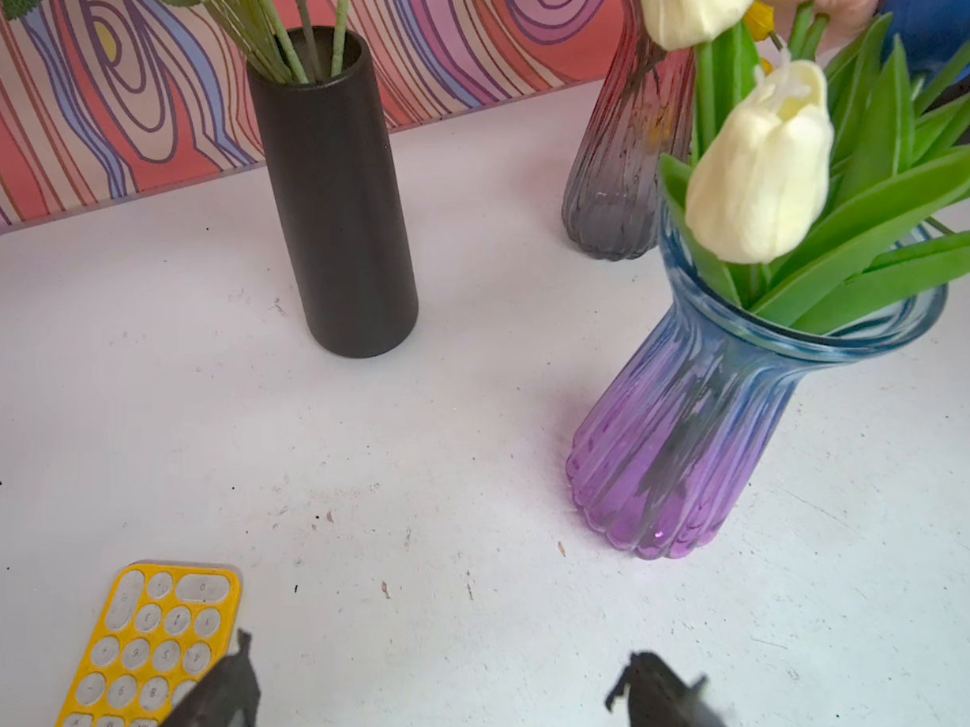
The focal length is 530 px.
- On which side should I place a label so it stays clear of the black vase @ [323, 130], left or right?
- Right.
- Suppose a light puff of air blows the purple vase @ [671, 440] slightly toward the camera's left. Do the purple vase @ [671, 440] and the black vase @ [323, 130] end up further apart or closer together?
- Closer together.
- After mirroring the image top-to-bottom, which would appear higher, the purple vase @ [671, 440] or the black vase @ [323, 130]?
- The purple vase.
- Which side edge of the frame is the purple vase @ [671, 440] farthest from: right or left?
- Left.
